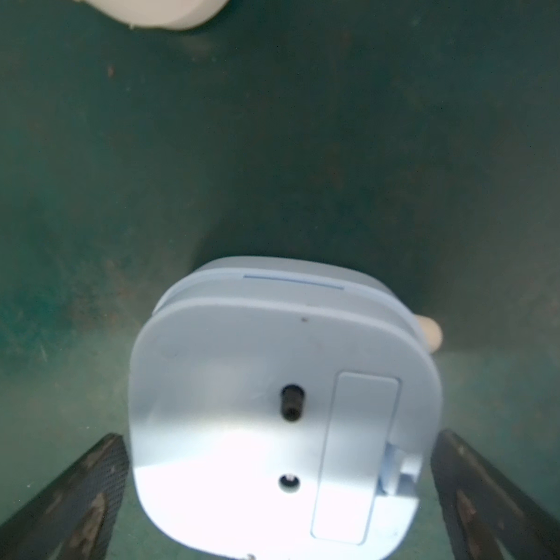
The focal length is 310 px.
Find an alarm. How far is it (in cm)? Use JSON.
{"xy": [254, 388], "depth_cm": 8.8}
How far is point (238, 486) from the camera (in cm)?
9.8
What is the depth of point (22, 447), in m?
0.16
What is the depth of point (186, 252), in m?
0.12
